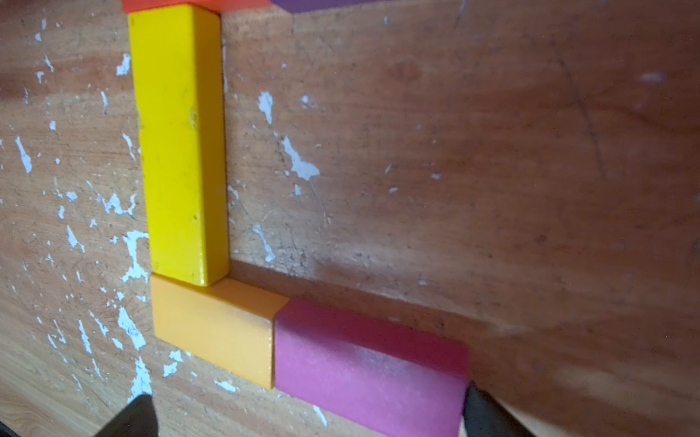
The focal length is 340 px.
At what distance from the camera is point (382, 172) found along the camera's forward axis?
105 millimetres

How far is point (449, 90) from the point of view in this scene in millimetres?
94

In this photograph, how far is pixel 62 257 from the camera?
0.178 m

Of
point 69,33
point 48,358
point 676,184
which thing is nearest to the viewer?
point 676,184

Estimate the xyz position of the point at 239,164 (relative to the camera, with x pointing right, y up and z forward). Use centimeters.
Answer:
(-4.2, 1.9, 12.2)

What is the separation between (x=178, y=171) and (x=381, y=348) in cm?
8.8

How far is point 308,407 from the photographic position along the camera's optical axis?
0.135m

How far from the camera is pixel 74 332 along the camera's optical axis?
0.191m

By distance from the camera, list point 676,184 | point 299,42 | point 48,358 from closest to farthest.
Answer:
point 676,184
point 299,42
point 48,358

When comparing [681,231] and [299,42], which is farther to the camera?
[299,42]

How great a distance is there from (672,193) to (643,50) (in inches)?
1.18

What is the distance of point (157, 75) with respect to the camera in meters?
0.109

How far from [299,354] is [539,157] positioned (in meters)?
0.089

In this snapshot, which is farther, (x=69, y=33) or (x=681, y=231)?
(x=69, y=33)

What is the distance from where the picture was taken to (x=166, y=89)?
11.0cm

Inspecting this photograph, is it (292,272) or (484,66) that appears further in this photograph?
(292,272)

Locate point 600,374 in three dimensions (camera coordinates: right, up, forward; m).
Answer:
(0.064, -0.038, 0.097)

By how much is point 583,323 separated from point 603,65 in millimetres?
59

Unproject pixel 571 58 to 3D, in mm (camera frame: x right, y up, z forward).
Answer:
(50, 34, 85)

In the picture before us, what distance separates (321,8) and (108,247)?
15.0 cm

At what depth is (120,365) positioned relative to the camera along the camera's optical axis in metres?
0.179

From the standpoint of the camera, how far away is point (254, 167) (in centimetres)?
12.0

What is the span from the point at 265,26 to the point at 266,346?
3.98 inches
